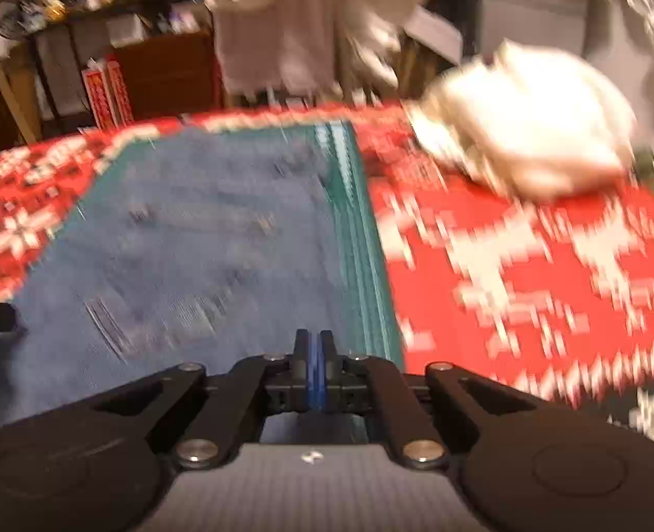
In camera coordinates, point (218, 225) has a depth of 10 in.
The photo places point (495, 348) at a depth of 8 in.
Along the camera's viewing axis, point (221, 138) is 14 in out.
